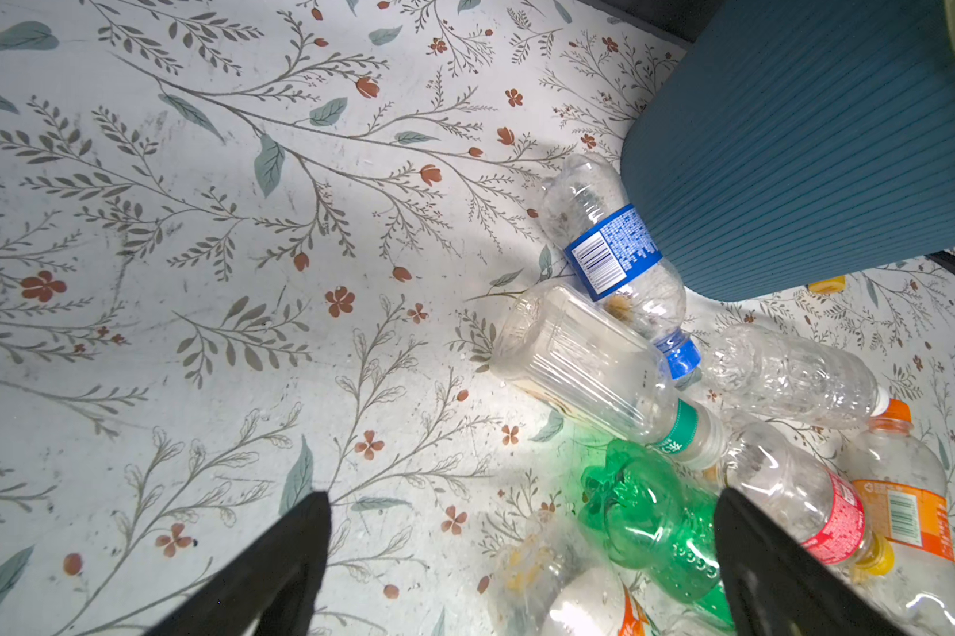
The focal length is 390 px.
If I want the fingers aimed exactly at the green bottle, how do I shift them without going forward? Needs 0.069 m to the right and 0.105 m down to point at the green bottle.
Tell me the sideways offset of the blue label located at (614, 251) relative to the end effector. My estimate is 0.063 m to the right.
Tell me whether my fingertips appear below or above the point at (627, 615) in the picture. The fingertips appear above the point at (627, 615) in the picture.
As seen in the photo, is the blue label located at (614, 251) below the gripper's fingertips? No.
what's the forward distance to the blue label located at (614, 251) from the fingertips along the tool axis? Around 0.173 m to go.
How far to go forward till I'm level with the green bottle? 0.071 m in the pointing direction.
